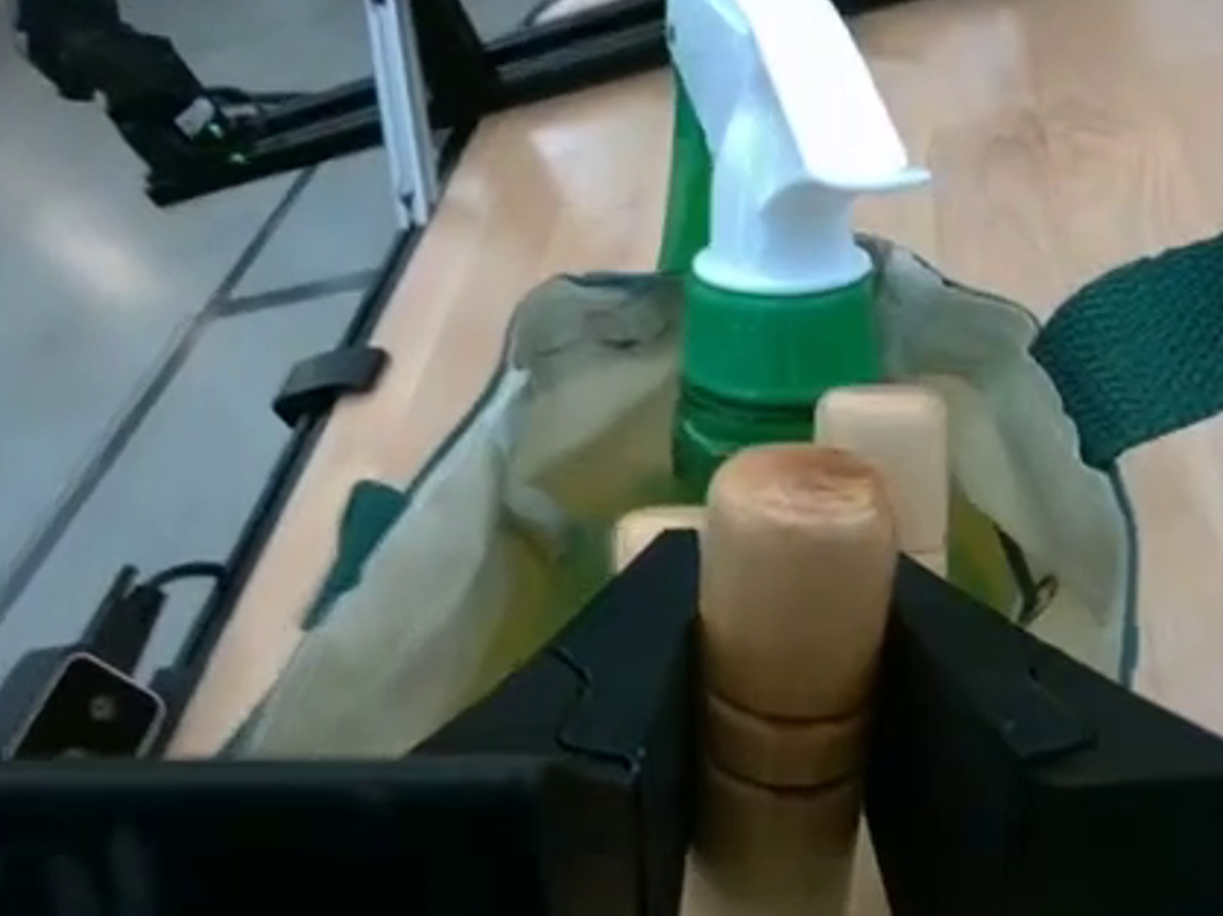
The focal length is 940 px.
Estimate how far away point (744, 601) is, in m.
0.078
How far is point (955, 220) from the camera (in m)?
0.384
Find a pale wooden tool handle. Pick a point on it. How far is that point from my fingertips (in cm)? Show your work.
Where the fingertips would meet: pixel (758, 564), depth ≈ 10.9 cm
Pale wooden tool handle: pixel (791, 601), depth ≈ 7.7 cm
Ahead = object depth - fingertip depth = 7.7 - 10.9 = -3.2 cm
Right of the fingertips ≈ 0.0 cm
Down from the fingertips ≈ -0.2 cm
Straight-line distance = sqrt(ahead^2 + right^2 + down^2) = sqrt((-3.2)^2 + 0.0^2 + (-0.2)^2) = 3.2 cm
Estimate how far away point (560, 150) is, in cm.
55.3
